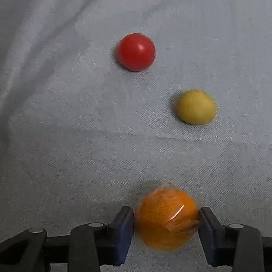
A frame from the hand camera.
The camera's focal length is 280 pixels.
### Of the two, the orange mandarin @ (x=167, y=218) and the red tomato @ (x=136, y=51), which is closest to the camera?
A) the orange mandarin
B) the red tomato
A

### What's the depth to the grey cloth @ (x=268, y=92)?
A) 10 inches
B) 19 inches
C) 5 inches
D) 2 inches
A

